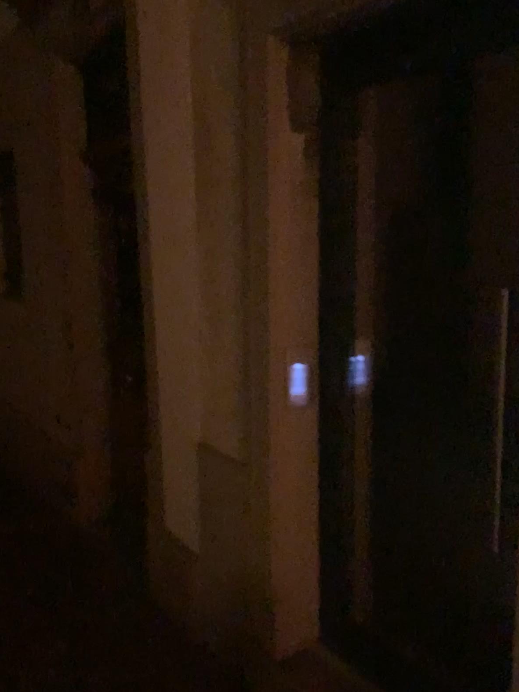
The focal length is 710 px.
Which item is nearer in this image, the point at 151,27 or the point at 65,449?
the point at 151,27

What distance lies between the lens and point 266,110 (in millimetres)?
2088

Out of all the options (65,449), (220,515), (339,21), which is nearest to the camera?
(339,21)

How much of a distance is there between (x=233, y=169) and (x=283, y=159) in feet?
0.79

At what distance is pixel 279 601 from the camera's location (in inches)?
91.3

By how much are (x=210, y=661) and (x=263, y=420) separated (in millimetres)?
1008

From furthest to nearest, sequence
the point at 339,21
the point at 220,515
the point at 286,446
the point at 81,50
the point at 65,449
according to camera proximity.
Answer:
1. the point at 65,449
2. the point at 81,50
3. the point at 220,515
4. the point at 286,446
5. the point at 339,21

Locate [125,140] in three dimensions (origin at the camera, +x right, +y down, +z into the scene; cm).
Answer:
(-63, -97, 332)

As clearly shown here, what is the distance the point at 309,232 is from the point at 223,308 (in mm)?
433

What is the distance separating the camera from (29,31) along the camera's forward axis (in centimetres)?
380

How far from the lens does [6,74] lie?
4359mm

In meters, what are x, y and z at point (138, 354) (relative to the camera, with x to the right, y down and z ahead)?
(-0.64, 0.04, 3.76)

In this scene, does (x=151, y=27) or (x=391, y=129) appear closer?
(x=391, y=129)

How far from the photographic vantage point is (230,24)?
7.27 feet

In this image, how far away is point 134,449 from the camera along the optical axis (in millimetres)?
3815

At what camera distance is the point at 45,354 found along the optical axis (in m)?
4.45

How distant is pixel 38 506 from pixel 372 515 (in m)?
2.94

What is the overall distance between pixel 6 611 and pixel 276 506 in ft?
5.26

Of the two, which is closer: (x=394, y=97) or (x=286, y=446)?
(x=394, y=97)

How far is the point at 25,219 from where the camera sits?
4422 millimetres

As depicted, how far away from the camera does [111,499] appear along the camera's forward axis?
13.1ft

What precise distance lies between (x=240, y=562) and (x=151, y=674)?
0.56m

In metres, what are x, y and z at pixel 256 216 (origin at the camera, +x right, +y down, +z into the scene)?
(-0.01, -0.40, 2.17)
